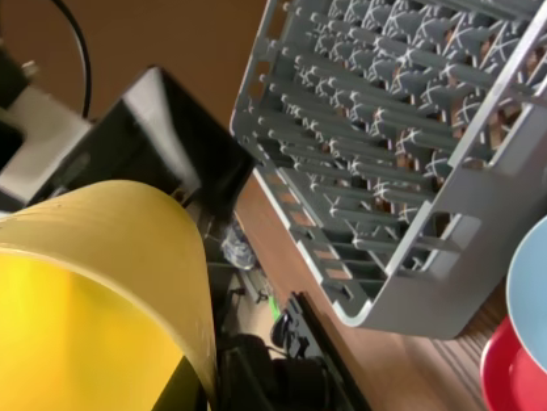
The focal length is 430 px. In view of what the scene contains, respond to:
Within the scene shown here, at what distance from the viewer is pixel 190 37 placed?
0.780m

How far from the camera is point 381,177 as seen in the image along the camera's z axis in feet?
1.458

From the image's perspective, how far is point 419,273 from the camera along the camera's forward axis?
35.4 centimetres

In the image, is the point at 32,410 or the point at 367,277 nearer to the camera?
the point at 32,410

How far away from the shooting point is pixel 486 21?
1.335 feet

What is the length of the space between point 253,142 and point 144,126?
53.7 cm

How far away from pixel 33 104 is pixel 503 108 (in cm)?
28.6

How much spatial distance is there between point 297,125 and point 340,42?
128 millimetres

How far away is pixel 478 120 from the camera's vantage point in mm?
297

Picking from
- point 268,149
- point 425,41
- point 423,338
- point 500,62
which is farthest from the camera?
point 268,149

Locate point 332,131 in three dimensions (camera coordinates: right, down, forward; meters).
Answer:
(0.067, -0.086, 0.518)

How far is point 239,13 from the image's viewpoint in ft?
2.590

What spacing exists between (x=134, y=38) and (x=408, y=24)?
1.594 feet

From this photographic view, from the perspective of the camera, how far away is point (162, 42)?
2.522ft

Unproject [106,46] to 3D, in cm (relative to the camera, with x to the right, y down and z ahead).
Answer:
(-30.3, -29.0, 74.3)

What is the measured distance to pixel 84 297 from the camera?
14.3 cm

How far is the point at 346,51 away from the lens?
591 mm

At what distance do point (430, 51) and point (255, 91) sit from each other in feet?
1.030

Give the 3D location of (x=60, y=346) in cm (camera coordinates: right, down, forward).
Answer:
(-7.1, 4.7, 13.2)

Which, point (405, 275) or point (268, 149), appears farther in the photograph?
point (268, 149)

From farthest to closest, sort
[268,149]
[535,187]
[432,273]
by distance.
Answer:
1. [268,149]
2. [432,273]
3. [535,187]

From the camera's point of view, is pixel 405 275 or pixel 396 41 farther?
pixel 396 41

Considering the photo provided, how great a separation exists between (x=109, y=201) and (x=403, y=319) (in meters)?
0.317
